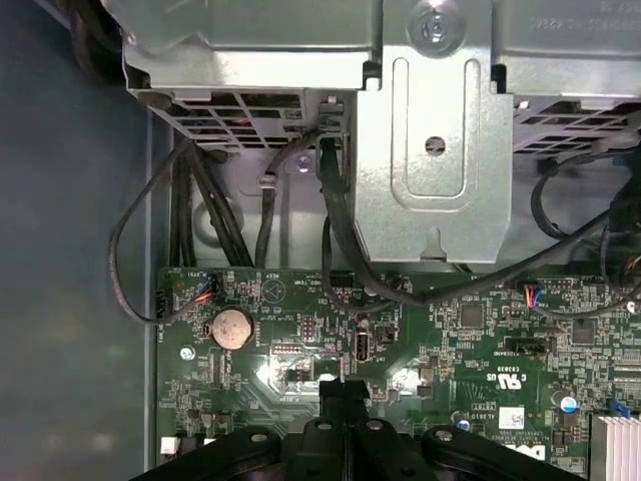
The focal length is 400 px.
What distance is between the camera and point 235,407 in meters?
0.21

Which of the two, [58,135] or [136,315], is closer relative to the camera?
[58,135]

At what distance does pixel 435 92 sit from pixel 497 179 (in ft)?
0.11

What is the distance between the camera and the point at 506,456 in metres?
0.10

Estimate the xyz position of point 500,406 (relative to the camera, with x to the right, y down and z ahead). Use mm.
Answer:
(95, 85, 207)

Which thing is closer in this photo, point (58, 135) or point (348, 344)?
point (58, 135)

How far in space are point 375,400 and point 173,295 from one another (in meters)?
0.12

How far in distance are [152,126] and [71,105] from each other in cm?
6.5

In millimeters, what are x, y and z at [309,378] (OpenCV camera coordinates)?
(-5, 70, 207)

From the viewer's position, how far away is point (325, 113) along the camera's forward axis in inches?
5.90

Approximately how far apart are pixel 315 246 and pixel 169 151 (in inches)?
3.64

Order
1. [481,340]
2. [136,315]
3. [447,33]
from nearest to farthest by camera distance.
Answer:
[447,33] → [136,315] → [481,340]

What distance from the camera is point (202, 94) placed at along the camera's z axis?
0.428ft

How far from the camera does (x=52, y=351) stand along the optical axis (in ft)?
0.42

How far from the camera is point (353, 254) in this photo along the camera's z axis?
0.14m

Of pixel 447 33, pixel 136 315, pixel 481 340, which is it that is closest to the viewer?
pixel 447 33

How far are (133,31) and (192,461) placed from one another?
111mm

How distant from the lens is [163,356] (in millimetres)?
208

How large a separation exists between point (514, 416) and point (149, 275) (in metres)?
0.20

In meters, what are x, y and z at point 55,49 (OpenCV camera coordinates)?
(-0.086, -0.063, 0.127)

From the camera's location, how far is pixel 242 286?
207 millimetres

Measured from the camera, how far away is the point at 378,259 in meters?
0.12

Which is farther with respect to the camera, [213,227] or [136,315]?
[213,227]
